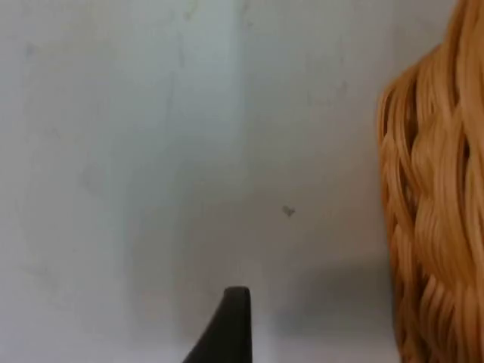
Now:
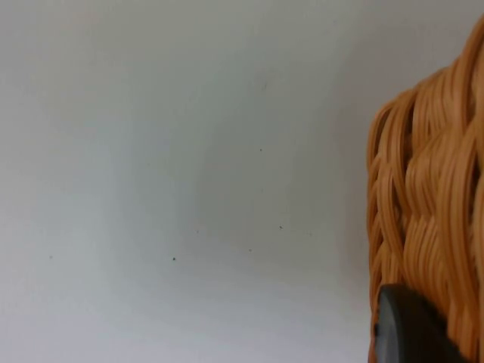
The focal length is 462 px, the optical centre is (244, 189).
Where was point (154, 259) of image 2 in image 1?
out of view
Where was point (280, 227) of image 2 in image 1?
out of view
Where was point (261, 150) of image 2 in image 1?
out of view
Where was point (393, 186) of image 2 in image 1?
moved
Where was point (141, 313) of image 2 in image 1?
out of view
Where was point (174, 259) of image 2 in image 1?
out of view
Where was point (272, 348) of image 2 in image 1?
out of view
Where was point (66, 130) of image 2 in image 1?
out of view
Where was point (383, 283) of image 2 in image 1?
on the gripper
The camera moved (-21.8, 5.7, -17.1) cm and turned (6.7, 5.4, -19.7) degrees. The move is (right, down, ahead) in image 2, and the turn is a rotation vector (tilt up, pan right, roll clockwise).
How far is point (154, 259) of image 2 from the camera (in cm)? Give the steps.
Same point in image 1: out of view, so can't triangulate
Estimated depth ≈ 22.1 cm
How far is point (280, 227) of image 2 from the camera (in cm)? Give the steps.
Same point in image 1: out of view, so can't triangulate
Estimated depth ≈ 24.3 cm
